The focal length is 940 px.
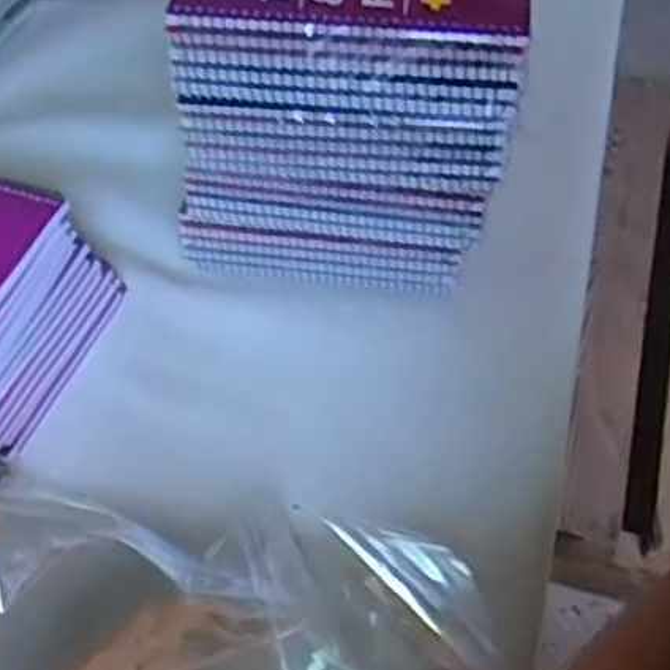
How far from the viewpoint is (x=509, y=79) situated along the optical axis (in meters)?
0.52

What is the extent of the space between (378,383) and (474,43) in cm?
24.7

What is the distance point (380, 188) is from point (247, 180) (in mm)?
86

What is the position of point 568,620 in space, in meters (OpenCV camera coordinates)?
(0.335, 0.411, 1.373)

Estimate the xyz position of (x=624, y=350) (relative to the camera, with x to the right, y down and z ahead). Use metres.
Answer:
(0.445, 0.023, 1.470)

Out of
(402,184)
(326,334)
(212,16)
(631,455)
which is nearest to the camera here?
(212,16)

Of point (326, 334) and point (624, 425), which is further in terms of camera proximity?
point (624, 425)

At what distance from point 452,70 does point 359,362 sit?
0.22 m

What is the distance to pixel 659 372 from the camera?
1458 millimetres

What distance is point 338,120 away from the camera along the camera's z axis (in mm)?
556

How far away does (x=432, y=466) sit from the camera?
0.66 meters

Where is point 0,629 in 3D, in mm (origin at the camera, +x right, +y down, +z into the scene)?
(-185, 163, 515)

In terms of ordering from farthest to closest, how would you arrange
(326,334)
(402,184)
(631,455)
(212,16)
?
1. (631,455)
2. (326,334)
3. (402,184)
4. (212,16)

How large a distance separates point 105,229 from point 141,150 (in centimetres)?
10.9

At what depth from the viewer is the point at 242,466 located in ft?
2.08

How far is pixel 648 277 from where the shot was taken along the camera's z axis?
1.54m

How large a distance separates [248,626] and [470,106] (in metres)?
0.32

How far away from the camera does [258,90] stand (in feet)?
1.77

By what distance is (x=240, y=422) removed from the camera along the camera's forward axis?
0.64 meters

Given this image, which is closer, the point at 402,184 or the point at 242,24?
the point at 242,24

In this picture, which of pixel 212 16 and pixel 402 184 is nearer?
pixel 212 16

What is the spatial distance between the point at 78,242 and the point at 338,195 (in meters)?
0.18

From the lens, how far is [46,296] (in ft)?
2.01
